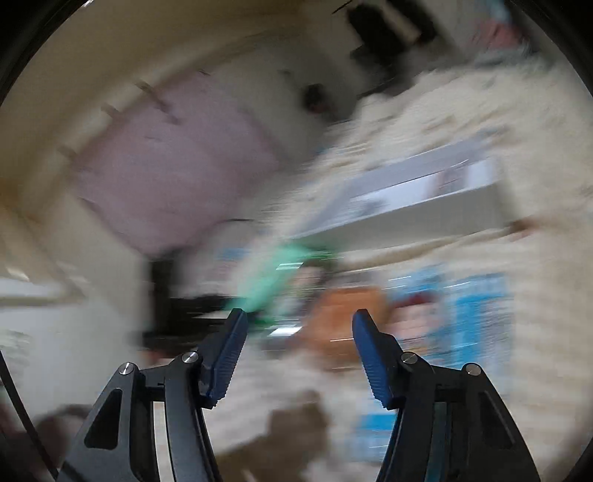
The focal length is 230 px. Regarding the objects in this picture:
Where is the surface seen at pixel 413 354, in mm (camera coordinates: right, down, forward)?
(46, 40, 76)

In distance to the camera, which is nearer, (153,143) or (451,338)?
(451,338)

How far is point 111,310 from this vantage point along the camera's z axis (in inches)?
45.14

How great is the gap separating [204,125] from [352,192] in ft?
5.12

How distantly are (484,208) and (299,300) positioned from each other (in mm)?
193

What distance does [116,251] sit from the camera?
1168 millimetres

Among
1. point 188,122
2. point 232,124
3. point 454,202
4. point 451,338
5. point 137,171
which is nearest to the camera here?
point 451,338

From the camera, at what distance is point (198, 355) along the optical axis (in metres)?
0.07

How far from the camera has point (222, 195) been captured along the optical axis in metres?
1.56

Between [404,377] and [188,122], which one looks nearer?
[404,377]

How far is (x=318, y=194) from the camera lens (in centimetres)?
67.6

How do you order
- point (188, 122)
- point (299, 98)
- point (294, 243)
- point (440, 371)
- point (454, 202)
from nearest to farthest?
point (440, 371)
point (454, 202)
point (294, 243)
point (188, 122)
point (299, 98)

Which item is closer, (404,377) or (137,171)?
(404,377)

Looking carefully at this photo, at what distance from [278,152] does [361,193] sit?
1.59 metres

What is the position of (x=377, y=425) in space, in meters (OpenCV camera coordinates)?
(0.041, 0.090, 0.090)

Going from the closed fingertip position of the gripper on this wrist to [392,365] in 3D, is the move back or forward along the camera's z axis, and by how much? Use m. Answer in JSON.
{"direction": "back", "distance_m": 0.058}

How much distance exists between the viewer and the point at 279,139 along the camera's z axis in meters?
1.79

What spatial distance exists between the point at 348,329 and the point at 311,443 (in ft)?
0.25

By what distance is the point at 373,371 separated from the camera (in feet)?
0.25

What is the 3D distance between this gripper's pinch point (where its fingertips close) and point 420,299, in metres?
0.08

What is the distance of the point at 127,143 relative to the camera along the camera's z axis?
111.9 centimetres

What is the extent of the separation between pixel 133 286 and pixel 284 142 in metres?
1.65

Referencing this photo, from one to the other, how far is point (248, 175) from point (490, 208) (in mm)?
1724

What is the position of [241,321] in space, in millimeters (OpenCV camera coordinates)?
(-27, 32, 103)

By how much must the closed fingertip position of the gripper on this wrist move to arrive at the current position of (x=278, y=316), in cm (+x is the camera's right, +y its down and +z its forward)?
(-2.2, 3.0, 10.4)

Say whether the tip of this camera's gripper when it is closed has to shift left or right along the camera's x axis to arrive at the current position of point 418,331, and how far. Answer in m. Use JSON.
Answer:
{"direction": "right", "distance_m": 0.070}

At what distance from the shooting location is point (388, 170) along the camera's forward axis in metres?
0.35
